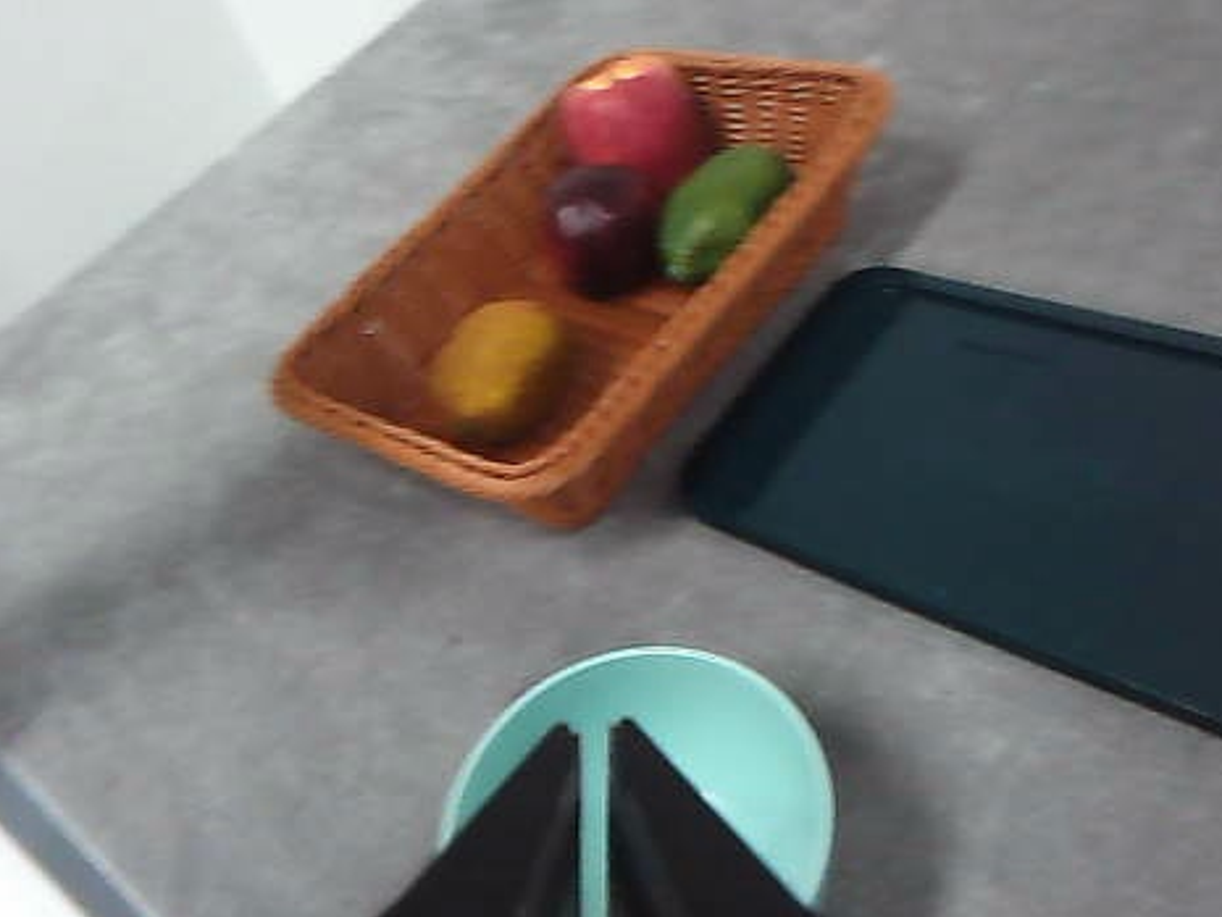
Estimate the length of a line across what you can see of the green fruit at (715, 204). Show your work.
Actual span ≈ 7.1 cm
Edge pixels: (666, 264), (763, 147)
Span in the image = sqrt((763 - 666)^2 + (264 - 147)^2) = 152 px
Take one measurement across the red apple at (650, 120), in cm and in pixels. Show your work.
Actual span ≈ 6.5 cm
Edge pixels: (579, 162), (692, 96)
Span in the image = sqrt((692 - 579)^2 + (162 - 96)^2) = 131 px
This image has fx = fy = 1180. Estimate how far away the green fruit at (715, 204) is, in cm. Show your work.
Depth = focal length * actual span / span in the image = 1180 * 7.1 / 152 = 55.1 cm
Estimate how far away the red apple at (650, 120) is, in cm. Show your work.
Depth = focal length * actual span / span in the image = 1180 * 6.5 / 131 = 58.5 cm
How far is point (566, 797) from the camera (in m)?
0.104
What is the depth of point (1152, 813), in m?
0.359
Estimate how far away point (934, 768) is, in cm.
39.0
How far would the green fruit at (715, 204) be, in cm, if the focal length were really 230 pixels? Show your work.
Depth = focal length * actual span / span in the image = 230 * 7.1 / 152 = 10.7 cm
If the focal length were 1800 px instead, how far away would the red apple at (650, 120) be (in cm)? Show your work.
Depth = focal length * actual span / span in the image = 1800 * 6.5 / 131 = 89.3 cm
